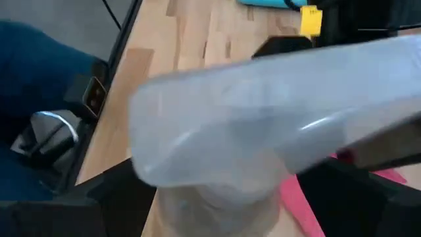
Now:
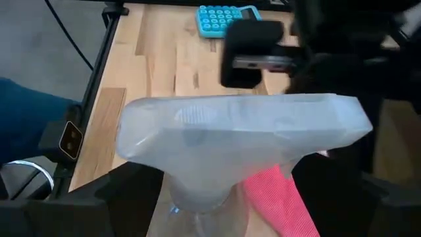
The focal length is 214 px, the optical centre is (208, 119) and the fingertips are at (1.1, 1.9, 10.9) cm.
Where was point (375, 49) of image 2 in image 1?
out of view
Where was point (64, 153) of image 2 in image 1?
[87, 109]
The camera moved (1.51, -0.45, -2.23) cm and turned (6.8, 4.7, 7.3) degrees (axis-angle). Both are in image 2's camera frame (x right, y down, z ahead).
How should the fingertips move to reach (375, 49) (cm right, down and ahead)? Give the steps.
In image 1: out of view, so can't triangulate
Estimated depth ≈ 14.2 cm
Right of the camera ≈ 11.3 cm
Down from the camera ≈ -4.7 cm
From the fingertips = (right, down, depth) − fingertips = (11.3, -4.7, 14.2) − (1.1, 1.9, 10.9) = (10.2, -6.6, 3.3) cm
Between the fingers? no
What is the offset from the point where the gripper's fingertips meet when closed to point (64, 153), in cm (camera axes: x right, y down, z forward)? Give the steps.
In image 1: (87, 109)
Lens distortion: small
Corrected for the turn = (87, 109) rotated by (-6.8, -4.7, -7.3) degrees = (63, 152)
Parallax in x = 63 − 64 = -1 px, too small to triangulate
Estimated depth ≈ 28.2 cm
Right of the camera ≈ -19.3 cm
Down from the camera ≈ 4.5 cm
From the fingertips = (right, down, depth) − fingertips = (-19.3, 4.5, 28.2) − (1.1, 1.9, 10.9) = (-20.4, 2.6, 17.3) cm
Between the fingers? no
